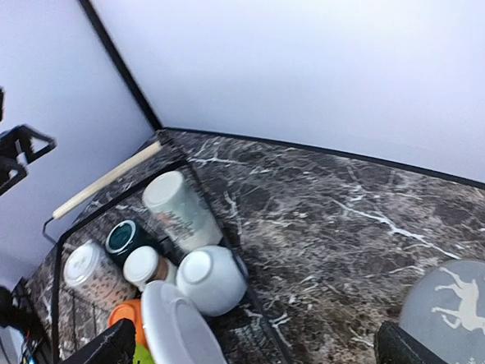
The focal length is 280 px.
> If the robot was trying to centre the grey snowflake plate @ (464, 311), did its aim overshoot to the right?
no
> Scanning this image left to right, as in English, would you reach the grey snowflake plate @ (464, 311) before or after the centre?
after
